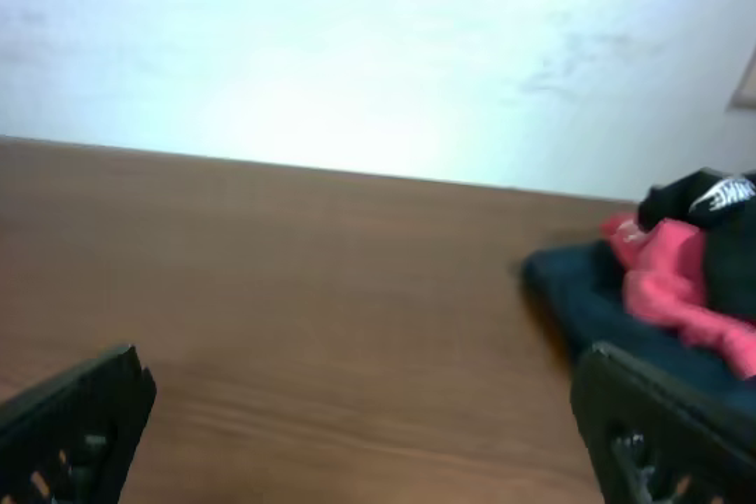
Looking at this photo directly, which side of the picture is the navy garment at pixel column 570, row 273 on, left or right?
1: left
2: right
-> 2
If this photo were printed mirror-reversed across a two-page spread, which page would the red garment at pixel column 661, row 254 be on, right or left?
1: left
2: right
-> 1
